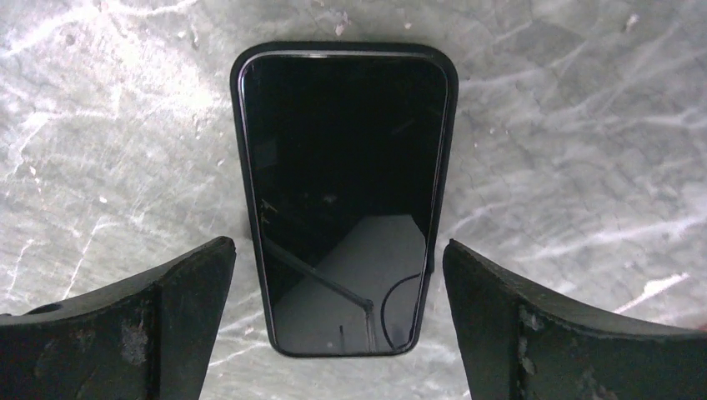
In this image, is the black phone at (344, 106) less than 13 cm from the tips of the fingers?
Answer:
Yes.
Verify: TCP axis passes within 4 cm of the black case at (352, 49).
Answer:
No.
Measured only along the gripper's pointing direction, how far away from the fingertips is the black case? In centimeters, please. Tell me briefly.
Answer:
Around 2.7 cm forward.
